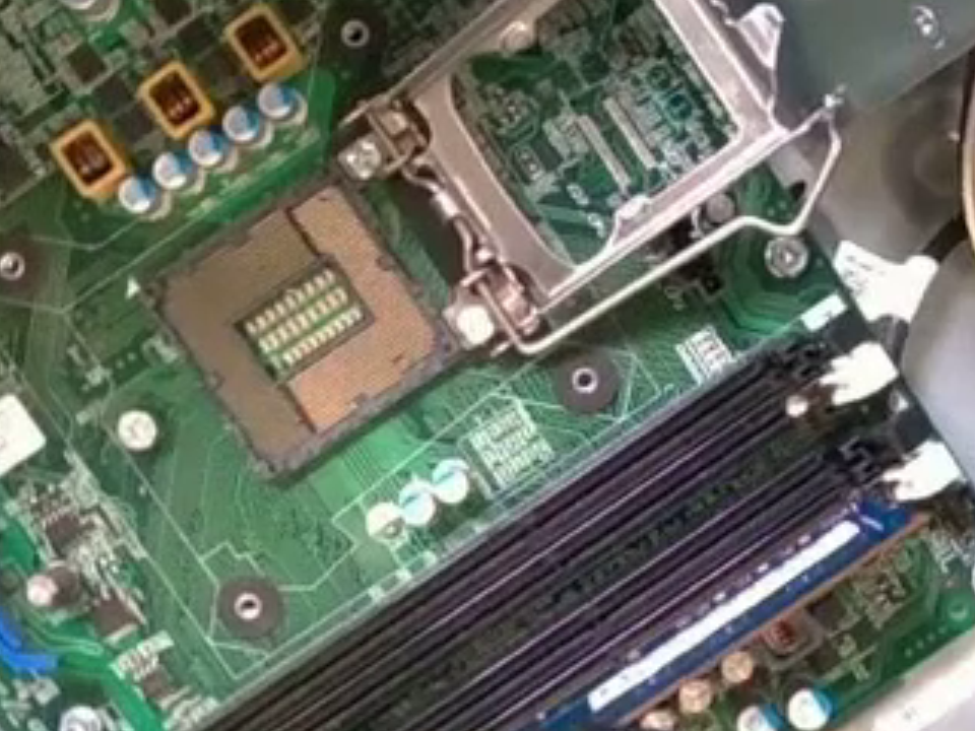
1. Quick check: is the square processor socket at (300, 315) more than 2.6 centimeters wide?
Yes.
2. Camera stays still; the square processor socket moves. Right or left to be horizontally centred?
Right.
